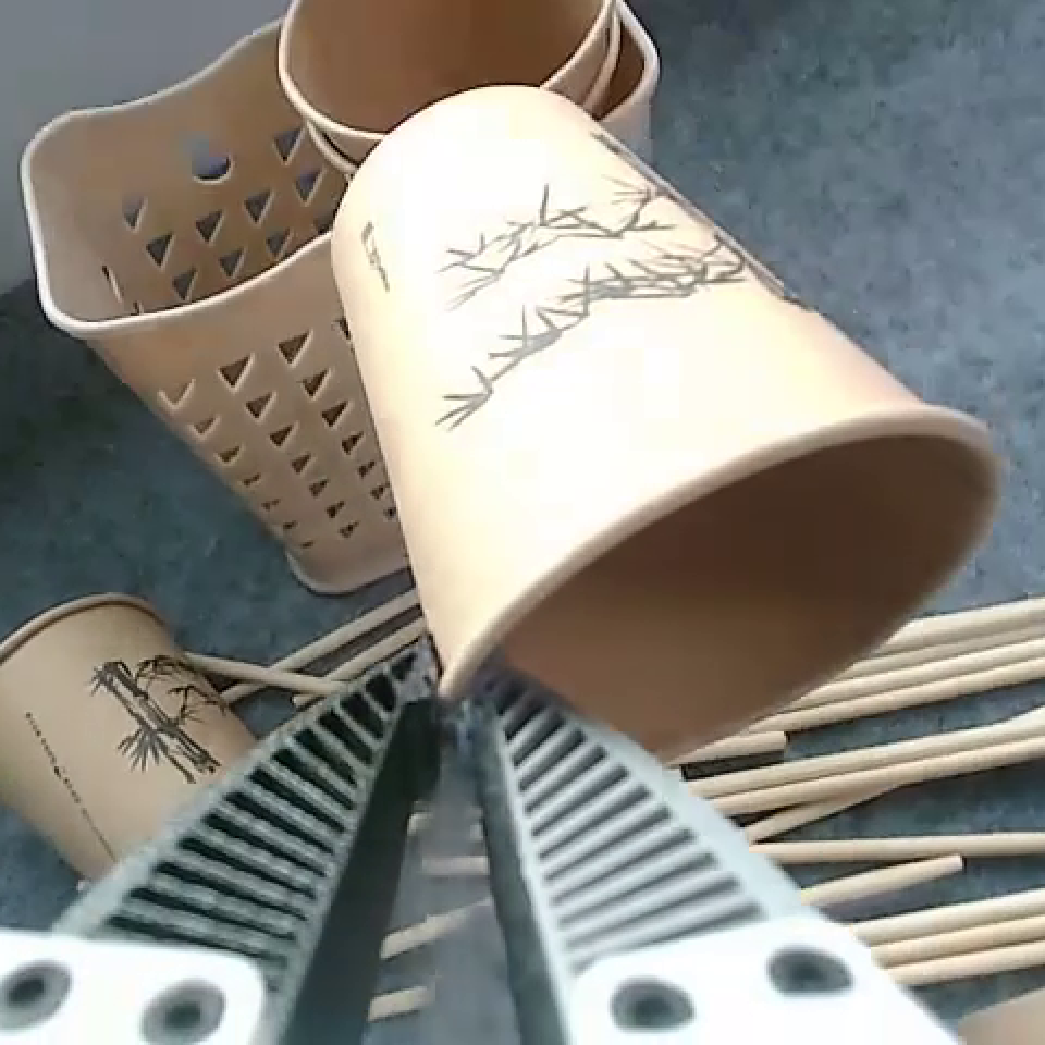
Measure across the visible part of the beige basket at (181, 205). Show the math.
Real size ≈ 16.9 cm
Edge pixels: (132, 102), (344, 589)
Size in the image = √((344 - 132)² + (589 - 102)²) = 531 px
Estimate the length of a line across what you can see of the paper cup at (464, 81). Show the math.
Real size ≈ 6.8 cm
Edge pixels: (281, 81), (595, 81)
Size in the image = 595 - 281 = 314 px
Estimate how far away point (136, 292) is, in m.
0.281
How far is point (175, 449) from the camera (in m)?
0.398
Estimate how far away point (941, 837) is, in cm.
27.6
